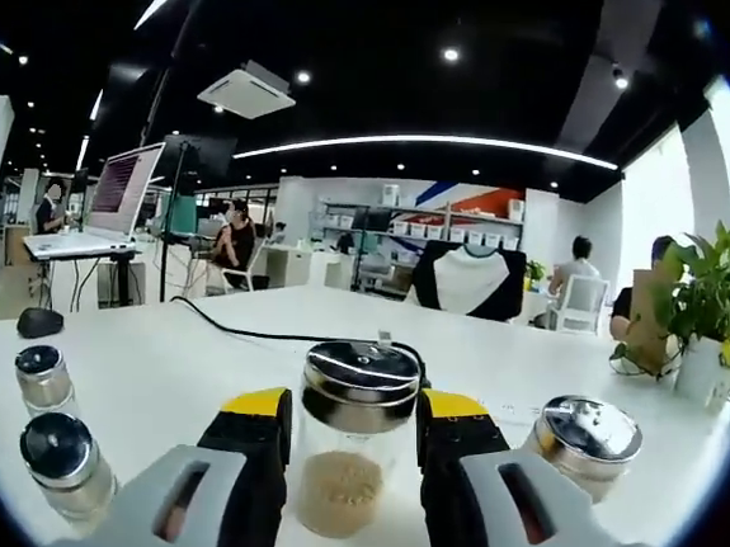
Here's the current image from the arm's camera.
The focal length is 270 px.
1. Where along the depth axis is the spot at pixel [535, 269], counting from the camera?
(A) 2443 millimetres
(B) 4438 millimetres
A
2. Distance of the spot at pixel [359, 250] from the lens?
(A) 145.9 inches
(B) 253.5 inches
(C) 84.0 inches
A
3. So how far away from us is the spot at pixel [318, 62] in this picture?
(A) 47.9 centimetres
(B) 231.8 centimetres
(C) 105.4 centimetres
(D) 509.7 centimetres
B
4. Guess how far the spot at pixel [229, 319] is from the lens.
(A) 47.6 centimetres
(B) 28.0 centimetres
A
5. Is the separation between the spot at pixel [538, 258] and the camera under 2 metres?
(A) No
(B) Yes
A
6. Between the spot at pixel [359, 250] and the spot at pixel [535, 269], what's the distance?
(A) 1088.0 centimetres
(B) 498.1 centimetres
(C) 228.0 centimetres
C
